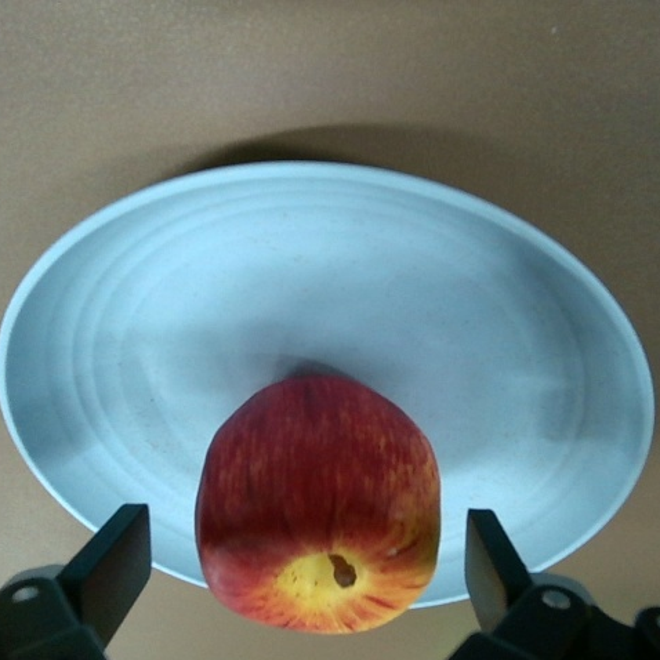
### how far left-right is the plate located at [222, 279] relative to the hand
Approximately 0.025 m left.

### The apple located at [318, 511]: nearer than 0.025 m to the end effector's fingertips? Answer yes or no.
No.

